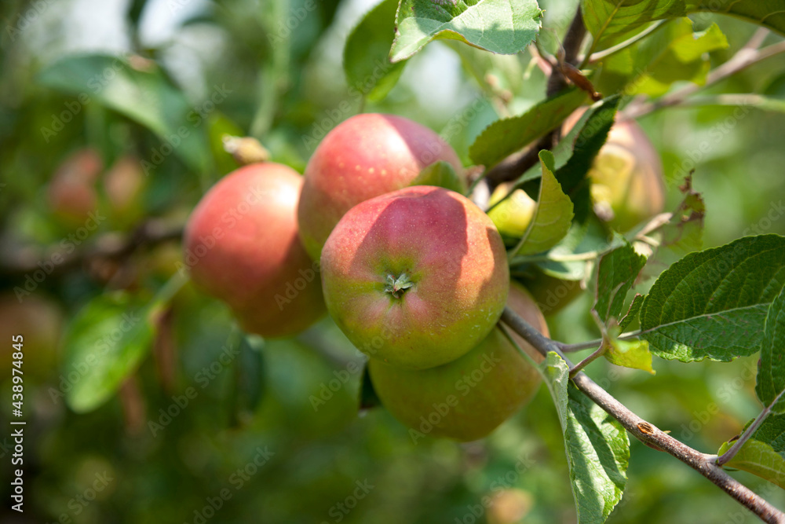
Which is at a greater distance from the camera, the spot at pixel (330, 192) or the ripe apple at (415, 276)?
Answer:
The spot at pixel (330, 192)
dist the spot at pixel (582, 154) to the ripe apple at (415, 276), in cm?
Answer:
Roughly 8.9 cm
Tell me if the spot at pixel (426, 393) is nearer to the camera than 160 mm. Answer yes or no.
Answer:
No
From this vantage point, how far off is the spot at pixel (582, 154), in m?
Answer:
Roughly 0.308 m
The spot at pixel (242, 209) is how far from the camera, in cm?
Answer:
Roughly 36.0 cm
